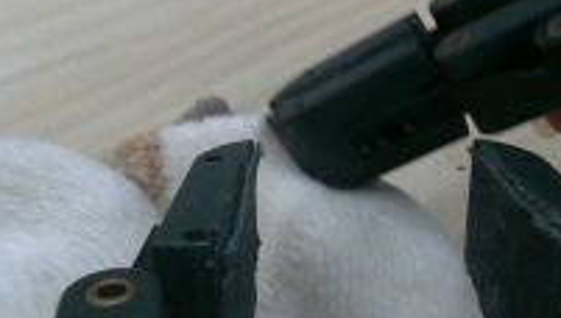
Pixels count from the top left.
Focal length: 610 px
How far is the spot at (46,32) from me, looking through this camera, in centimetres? 21.2 cm, roughly.
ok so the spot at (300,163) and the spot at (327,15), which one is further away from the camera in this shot Probably the spot at (327,15).
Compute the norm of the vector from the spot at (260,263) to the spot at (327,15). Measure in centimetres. Estimated: 17.2 cm.
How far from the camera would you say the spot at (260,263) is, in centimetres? It's roughly 10.4 cm from the lens.
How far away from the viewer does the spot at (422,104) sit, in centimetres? The spot at (422,104) sits about 12.2 cm away.
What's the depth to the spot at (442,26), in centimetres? Maybe 13.8 cm.
